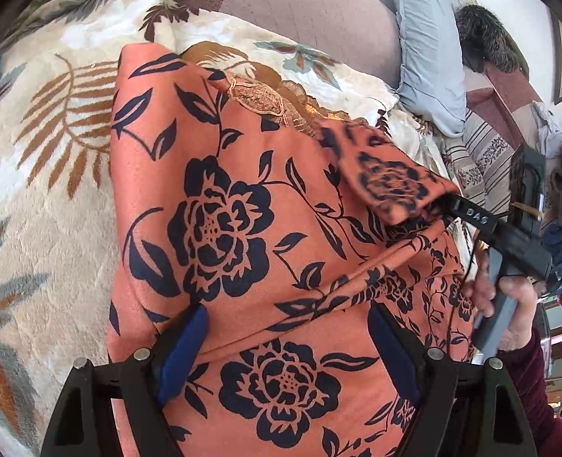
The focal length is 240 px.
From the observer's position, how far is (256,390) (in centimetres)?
10.9

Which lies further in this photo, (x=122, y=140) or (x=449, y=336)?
(x=449, y=336)

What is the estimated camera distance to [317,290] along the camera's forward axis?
0.140 m

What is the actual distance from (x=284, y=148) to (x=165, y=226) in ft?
0.358

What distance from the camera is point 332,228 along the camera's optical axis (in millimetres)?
170

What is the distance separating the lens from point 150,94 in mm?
88

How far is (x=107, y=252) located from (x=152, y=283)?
0.047 m

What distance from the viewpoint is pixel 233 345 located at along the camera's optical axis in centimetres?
11.2

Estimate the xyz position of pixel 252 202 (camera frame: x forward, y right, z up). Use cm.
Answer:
(13.6, -1.6, 1.5)

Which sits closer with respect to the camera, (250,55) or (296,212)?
(296,212)

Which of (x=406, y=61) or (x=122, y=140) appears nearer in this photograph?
(x=122, y=140)

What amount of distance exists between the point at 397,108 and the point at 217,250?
1.866ft

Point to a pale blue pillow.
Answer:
(429, 51)

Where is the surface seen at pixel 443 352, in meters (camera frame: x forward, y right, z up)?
(0.063, 0.060, -0.045)

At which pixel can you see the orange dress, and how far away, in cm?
(248, 217), 13.2 cm

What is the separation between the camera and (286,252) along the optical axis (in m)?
0.140

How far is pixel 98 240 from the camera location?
0.102 m

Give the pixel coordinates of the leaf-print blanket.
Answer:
(38, 193)

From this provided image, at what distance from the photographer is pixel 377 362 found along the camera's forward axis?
151 mm

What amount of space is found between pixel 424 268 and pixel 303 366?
0.194 meters
